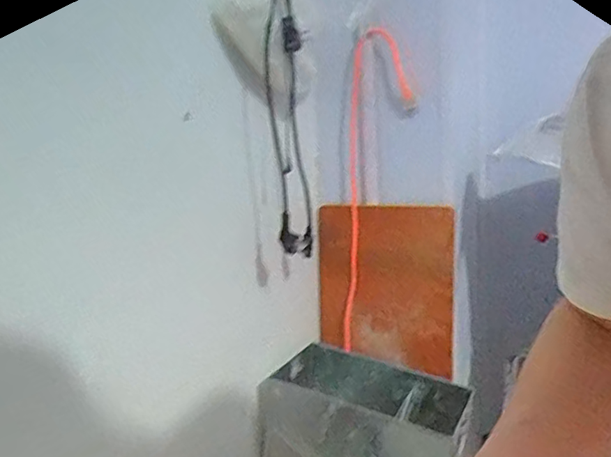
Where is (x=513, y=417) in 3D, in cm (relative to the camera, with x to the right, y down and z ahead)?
(16.1, 14.6, 40.1)

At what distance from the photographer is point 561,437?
38.3 cm

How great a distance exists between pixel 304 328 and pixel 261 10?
26.15 inches

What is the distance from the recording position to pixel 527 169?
144.2 cm

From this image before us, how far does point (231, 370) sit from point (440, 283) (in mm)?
520

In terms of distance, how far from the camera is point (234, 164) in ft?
2.777

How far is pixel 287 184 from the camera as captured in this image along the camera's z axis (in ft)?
2.904

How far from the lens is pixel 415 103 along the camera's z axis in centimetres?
111.4

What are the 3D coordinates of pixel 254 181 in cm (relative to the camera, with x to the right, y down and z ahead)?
(-9.0, -8.4, 92.4)

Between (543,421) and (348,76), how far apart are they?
92.8 centimetres

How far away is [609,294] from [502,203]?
1128 mm

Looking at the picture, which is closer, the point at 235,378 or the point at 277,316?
the point at 235,378

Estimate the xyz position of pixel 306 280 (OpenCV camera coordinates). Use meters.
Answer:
(0.002, 0.115, 1.151)

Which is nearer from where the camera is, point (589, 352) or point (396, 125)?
point (589, 352)

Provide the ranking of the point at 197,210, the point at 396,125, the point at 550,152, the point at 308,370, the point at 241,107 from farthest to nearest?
1. the point at 550,152
2. the point at 396,125
3. the point at 308,370
4. the point at 241,107
5. the point at 197,210

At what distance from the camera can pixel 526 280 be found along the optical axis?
4.778 ft

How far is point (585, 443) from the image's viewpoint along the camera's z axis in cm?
38.3

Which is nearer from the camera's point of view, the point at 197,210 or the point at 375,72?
the point at 197,210

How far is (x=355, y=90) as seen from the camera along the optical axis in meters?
1.149

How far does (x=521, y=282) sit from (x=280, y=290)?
2.538 feet

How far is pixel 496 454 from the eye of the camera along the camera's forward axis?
38.0 centimetres

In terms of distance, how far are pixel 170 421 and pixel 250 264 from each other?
0.292 metres

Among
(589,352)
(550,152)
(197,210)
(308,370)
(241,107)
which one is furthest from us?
(550,152)
